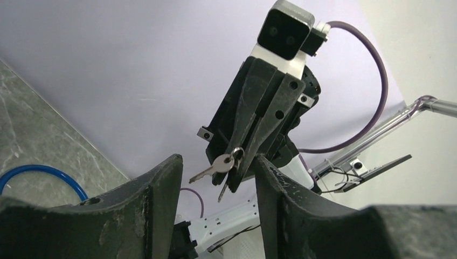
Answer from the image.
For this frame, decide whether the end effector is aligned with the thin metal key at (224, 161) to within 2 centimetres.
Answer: yes
